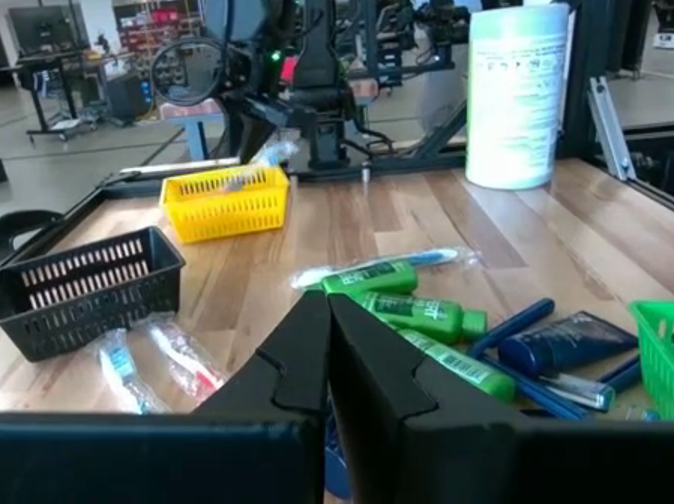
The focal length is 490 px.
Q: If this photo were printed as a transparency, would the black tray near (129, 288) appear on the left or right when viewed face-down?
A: Right.
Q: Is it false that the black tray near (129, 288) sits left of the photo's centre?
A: No.
